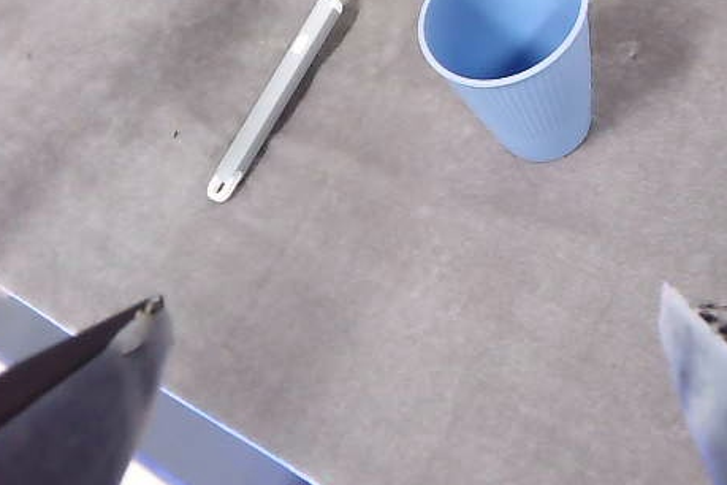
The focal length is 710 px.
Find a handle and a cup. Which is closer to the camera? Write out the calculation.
Handle: at (300, 57), depth ≈ 49.7 cm
Cup: at (502, 26), depth ≈ 39.5 cm
Depths: 39.5 < 49.7
Closer to the camera: cup
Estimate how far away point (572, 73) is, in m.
0.335
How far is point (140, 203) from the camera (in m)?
0.509
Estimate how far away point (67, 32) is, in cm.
62.3
